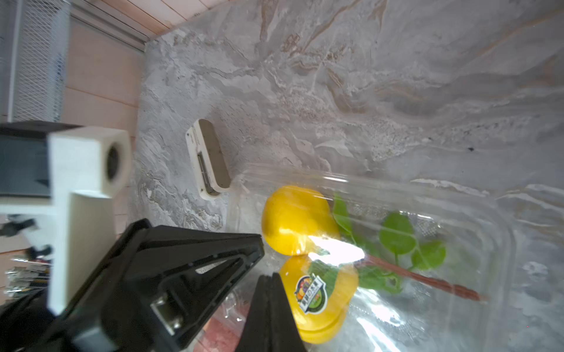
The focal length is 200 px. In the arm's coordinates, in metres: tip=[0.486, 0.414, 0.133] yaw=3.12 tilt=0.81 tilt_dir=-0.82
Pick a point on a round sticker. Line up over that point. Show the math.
Round sticker: at (310, 294)
Going straight down, the gripper lands at: (318, 255)
Offset right in the image ≈ -0.001 m
Offset up in the image ≈ -0.021 m
Image right, in the arm's axes = (cos(yaw), sin(yaw)) = (cos(3.12), sin(3.12)) = (-1.000, 0.022)
Image up, in the arm's axes = (-sin(yaw), cos(yaw)) = (-0.022, -1.000)
Move = offset right * image right + offset up * image up = -0.001 * (-1.000, 0.022) + (-0.021) * (-0.022, -1.000) = (0.001, 0.021) m
New position = tip + move = (0.486, 0.414) + (0.001, 0.021) = (0.487, 0.435) m
Length of the move = sqrt(0.001^2 + 0.021^2) = 0.021 m
Lined up before the move (within 0.02 m)? 0.021 >= 0.02, so no
